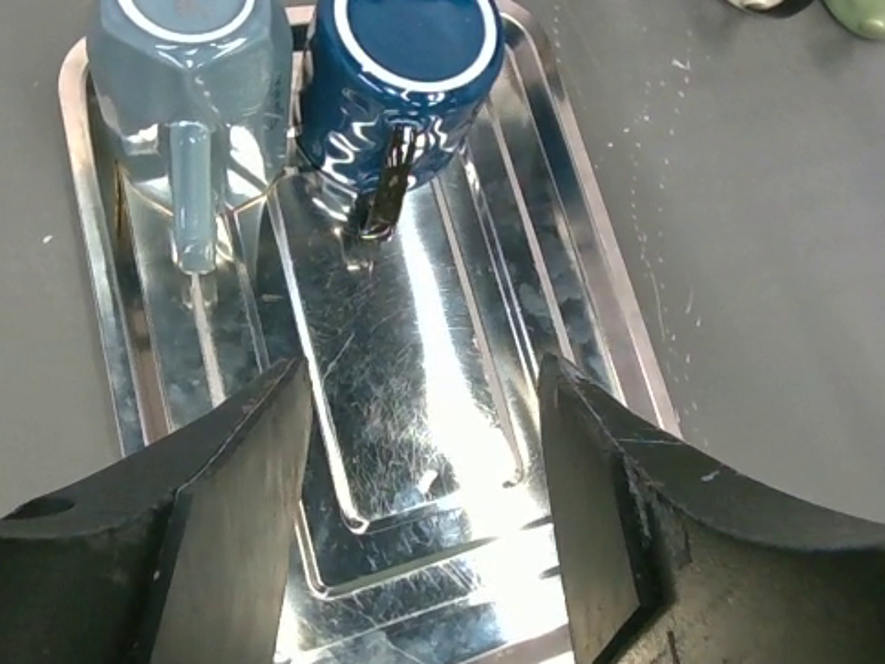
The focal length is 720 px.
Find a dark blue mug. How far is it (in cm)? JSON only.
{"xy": [405, 42], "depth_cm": 29.5}
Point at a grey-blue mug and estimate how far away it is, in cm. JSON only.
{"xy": [191, 42], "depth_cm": 24.2}
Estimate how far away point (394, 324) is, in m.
0.350
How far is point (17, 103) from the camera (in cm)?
33.2
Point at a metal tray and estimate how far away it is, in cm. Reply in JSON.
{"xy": [426, 611], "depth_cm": 31.8}
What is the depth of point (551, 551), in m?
0.339
